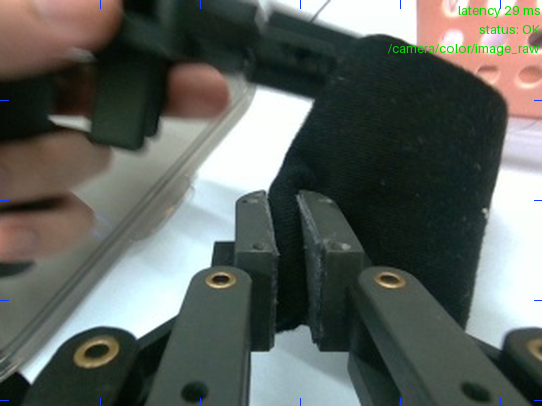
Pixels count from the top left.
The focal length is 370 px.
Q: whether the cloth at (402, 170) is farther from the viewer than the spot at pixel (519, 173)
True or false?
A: False.
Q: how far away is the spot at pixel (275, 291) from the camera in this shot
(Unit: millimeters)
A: 77 millimeters.
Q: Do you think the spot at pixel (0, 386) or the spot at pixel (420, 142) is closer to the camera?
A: The spot at pixel (420, 142).
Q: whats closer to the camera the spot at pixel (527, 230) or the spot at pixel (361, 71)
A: The spot at pixel (361, 71).
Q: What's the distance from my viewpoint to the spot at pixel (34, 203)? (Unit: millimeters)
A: 120 millimeters.
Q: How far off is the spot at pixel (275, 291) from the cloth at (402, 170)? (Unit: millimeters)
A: 43 millimeters.
